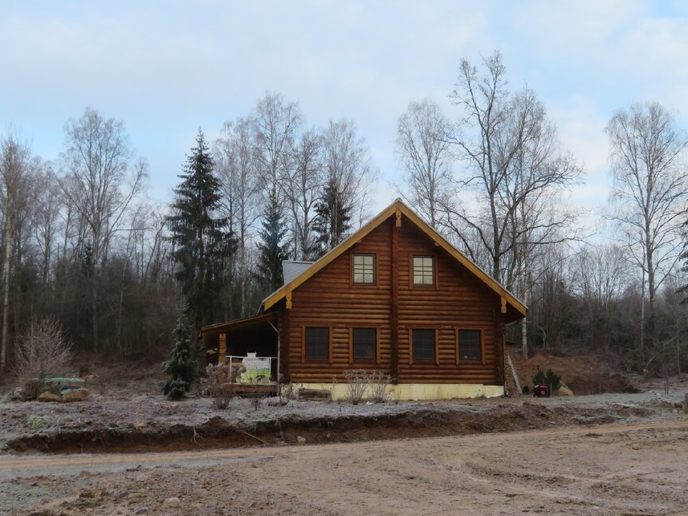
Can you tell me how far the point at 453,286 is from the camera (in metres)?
24.3

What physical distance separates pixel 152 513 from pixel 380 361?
16.2 metres

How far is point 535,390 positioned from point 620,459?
1657 centimetres

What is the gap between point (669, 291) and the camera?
172 feet

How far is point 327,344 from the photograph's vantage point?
2328 cm

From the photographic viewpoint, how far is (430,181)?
3847cm

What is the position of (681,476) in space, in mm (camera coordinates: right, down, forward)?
(4777, 3086, 8917)

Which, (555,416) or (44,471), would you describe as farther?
(555,416)

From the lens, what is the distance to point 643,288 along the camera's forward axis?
39032 mm

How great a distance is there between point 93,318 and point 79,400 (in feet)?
90.2

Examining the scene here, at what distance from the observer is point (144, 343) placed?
46.1m

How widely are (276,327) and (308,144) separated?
2197cm

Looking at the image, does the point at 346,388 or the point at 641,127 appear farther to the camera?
the point at 641,127

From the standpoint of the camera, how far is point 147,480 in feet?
31.4

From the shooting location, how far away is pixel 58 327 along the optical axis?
4065 centimetres

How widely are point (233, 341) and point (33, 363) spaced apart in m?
8.21

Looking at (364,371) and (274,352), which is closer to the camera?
(364,371)

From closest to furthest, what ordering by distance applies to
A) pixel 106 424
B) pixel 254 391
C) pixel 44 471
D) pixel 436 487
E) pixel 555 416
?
pixel 436 487, pixel 44 471, pixel 106 424, pixel 555 416, pixel 254 391

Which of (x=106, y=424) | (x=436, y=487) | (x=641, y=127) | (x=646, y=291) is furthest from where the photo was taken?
(x=646, y=291)

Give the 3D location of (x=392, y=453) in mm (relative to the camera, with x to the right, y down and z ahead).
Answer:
(935, 3718, 12251)

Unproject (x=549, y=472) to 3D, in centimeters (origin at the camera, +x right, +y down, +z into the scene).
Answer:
(311, 324, 961)

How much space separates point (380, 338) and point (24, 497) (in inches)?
634

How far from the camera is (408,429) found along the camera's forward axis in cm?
1626
